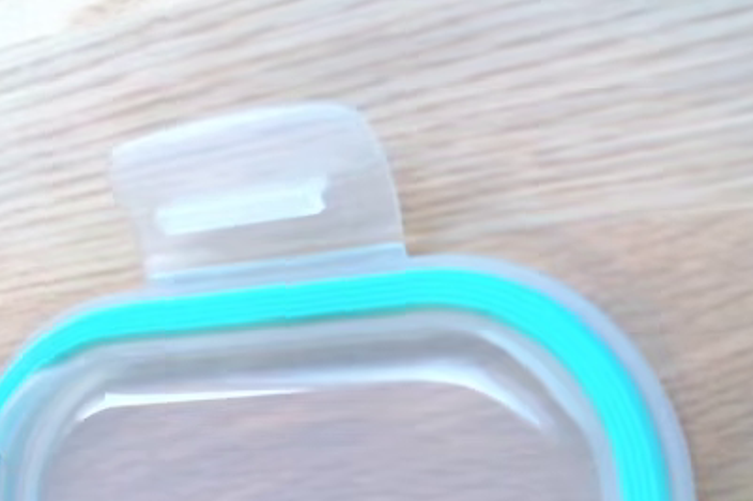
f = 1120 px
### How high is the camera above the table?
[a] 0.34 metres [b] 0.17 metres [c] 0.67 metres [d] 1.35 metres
b

